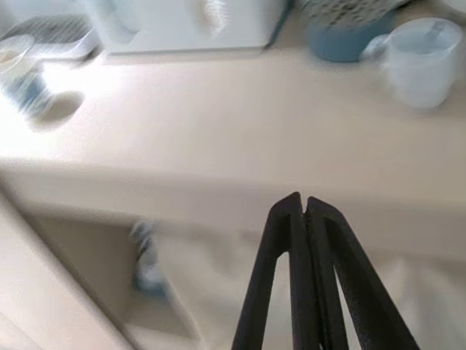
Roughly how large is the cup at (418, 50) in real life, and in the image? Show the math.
Real span ≈ 9.1 cm
Edge pixels: (400, 26), (449, 92)
Span in pixels = √((449 - 400)² + (92 - 26)²) = 82 px
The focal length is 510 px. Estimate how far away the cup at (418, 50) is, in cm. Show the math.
Depth = focal length · real span / span in pixels = 510 · 9.1 / 82 = 56.6 cm
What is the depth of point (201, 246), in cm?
95.5
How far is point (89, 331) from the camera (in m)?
1.13
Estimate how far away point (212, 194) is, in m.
0.59
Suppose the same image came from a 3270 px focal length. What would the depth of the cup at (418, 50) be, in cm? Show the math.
Depth = focal length · real span / span in pixels = 3270 · 9.1 / 82 = 362.9 cm
